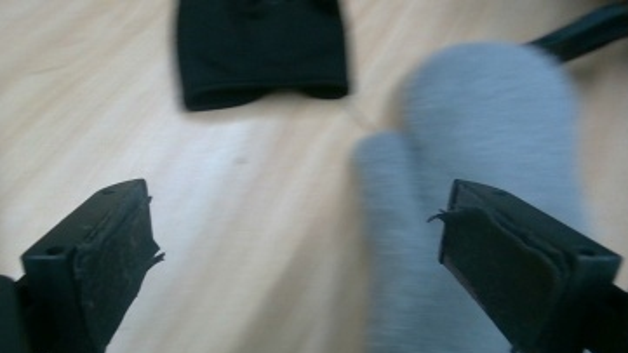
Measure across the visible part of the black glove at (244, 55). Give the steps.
Physical size: about 8.8 cm
Opposite edges: (178, 55), (345, 55)
Size in pixels = 345 - 178 = 167 px
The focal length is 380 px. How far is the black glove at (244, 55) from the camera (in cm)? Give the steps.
Distance from the camera = focal length * physical size / size in pixels = 380 * 8.8 / 167 = 20.0 cm
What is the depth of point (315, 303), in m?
0.161
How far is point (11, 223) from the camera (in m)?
0.167
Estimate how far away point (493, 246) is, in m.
0.083
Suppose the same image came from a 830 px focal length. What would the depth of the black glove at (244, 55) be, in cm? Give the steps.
Distance from the camera = focal length * physical size / size in pixels = 830 * 8.8 / 167 = 43.7 cm
